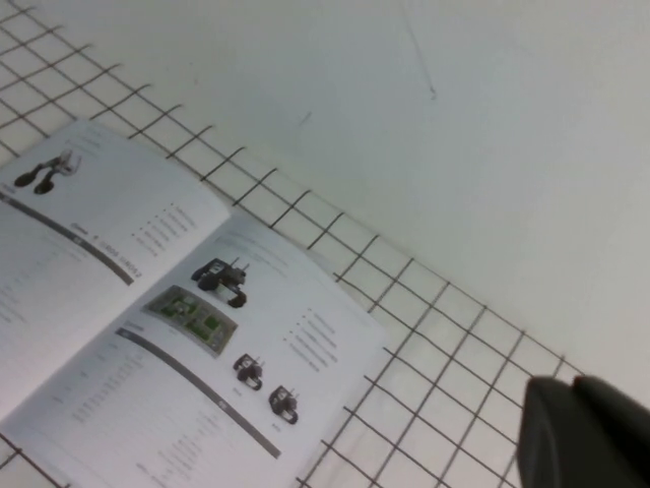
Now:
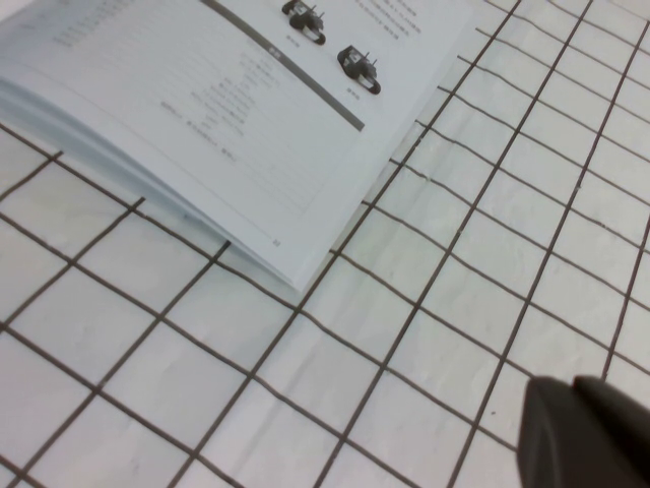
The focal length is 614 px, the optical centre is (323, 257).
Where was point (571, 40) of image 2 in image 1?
[456, 353]
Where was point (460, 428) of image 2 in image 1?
out of view
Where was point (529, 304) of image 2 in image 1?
out of view
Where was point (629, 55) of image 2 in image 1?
[499, 367]
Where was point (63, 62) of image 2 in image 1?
[75, 435]
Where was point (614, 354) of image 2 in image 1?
out of view
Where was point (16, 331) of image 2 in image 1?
out of view
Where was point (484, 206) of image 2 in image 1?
out of view
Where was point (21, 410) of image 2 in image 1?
out of view
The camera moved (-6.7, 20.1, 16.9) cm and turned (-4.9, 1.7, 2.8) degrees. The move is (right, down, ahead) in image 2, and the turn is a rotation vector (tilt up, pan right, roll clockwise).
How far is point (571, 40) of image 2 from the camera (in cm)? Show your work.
Same point in image 1: (456, 353)
Lens distortion: small
With the camera's turn undone = (456, 353) rotated by (4.9, -1.7, -2.8) degrees = (439, 293)
Shift in y = 293 - 40 = 253 px
Pixels from centre = 293 - 257 = 36 px
Depth = (focal length × move down - pixels from centre × move ahead) / shift = (614 × 20.1 - 36 × 16.9) / 253 = (12341.4 - 608.4) / 253 = 11733 / 253 = 46.4 cm
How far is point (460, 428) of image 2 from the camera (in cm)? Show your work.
Same point in image 1: out of view, so can't triangulate
Depth ≈ 28.4 cm
